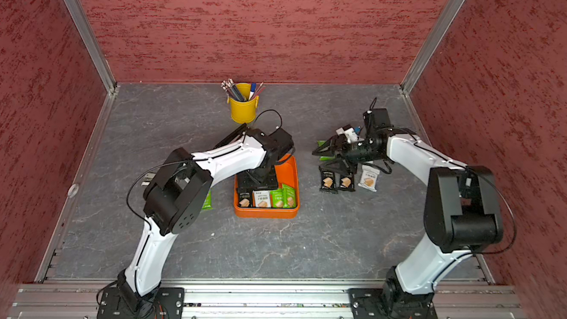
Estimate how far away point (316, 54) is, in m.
1.16
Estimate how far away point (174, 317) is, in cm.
73.6
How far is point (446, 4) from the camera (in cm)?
99.1
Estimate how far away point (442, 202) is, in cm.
49.1
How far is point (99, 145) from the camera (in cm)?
107.0
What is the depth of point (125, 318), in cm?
73.3
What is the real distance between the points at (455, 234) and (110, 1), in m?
1.06
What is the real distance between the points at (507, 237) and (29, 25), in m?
1.35
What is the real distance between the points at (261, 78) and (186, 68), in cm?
29.8
